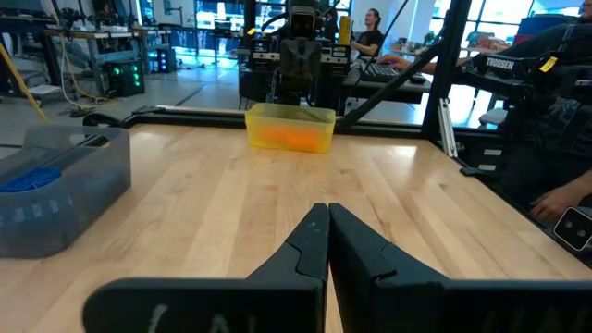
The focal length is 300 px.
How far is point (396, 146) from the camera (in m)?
0.687
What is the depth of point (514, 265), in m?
0.343
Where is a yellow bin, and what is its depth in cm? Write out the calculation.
Location: (290, 128)
Edges: (246, 123), (332, 132)
Size in pixels = sqrt((332 - 246)^2 + (132 - 123)^2) = 86 px
True size ≈ 16.9 cm
Distance from the camera = focal length * true size / size in pixels = 300 * 16.9 / 86 = 59.0 cm
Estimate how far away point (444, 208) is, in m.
0.449
